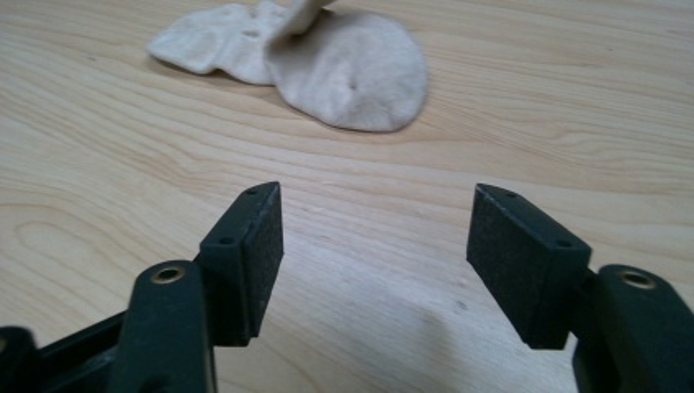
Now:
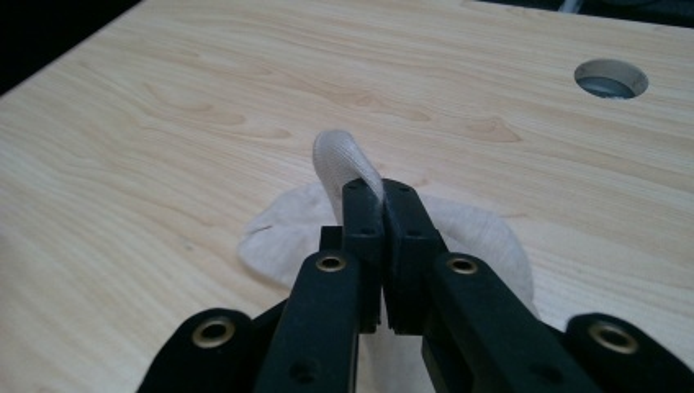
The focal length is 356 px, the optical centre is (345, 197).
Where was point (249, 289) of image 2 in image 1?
[154, 80]
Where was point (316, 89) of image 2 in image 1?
out of view
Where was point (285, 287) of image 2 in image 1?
[192, 77]
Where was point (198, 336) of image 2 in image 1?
on the gripper
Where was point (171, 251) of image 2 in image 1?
[71, 61]
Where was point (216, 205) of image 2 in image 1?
[126, 31]
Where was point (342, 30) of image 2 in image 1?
out of view
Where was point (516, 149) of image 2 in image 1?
out of view
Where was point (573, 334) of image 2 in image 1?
on the gripper
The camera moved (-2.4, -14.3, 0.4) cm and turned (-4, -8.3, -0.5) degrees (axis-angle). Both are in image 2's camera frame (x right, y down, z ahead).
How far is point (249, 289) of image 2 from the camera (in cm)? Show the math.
Match in image 1: (154, 80)
Lens distortion: small
Without the rotation = (154, 80) rotated by (4, 8.3, 0.5) degrees = (213, 59)
Disparity in y = 59 - 289 = -230 px
Pixels from centre = 59 - 197 = -138 px
Depth = (focal length · move down - pixels from centre · move ahead) / disparity = (356 · (-14.3) - (-138) · 0.4) / (-230) = (-5090.8 - (-55.2)) / (-230) = -5035.6 / (-230) = 21.9 cm
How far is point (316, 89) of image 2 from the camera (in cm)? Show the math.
Match in image 1: out of view, so can't triangulate
Estimated depth ≈ 31.6 cm
